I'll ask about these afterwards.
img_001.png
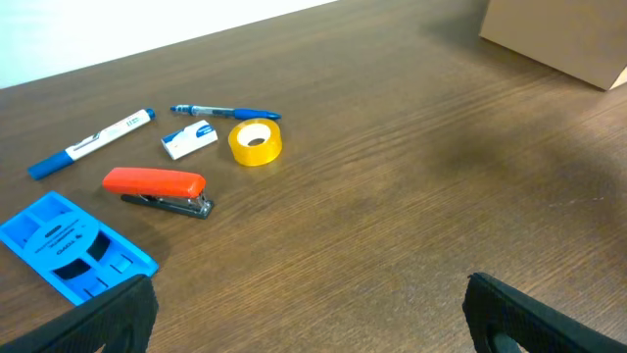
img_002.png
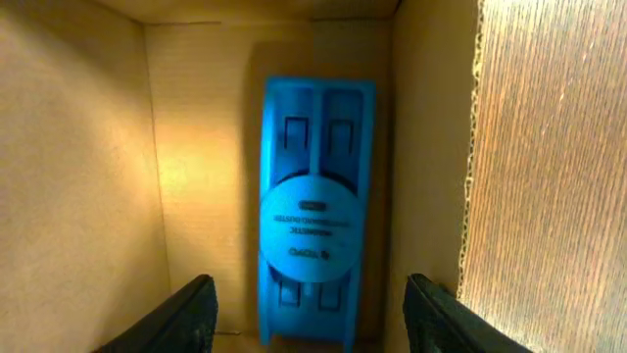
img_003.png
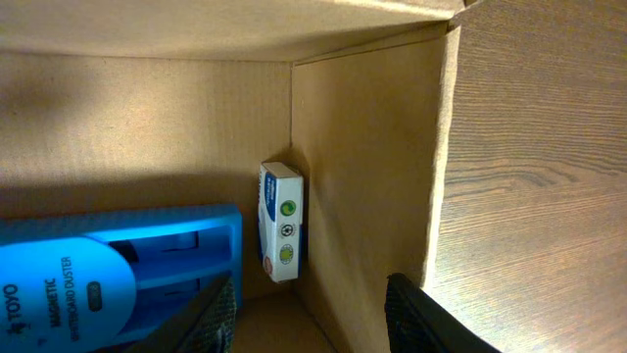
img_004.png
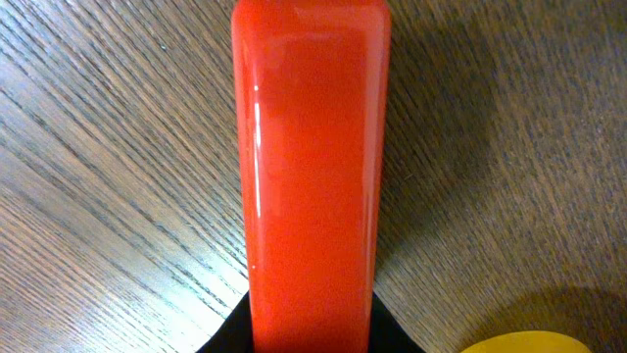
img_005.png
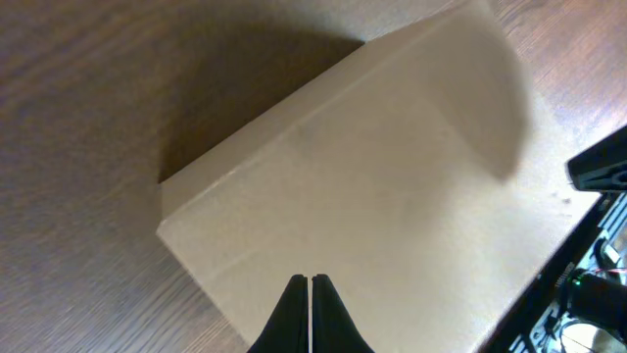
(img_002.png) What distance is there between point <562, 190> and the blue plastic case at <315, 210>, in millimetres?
134 millimetres
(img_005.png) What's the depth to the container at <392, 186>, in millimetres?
145 millimetres
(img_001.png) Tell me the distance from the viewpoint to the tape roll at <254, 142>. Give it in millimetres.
329 millimetres
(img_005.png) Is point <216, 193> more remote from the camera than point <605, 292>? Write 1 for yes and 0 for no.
0
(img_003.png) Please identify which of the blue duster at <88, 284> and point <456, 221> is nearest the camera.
the blue duster at <88, 284>
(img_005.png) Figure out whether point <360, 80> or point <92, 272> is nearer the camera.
point <360, 80>
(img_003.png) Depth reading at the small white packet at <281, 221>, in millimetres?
143 millimetres
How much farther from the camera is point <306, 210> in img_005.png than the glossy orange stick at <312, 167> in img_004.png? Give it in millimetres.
80 millimetres
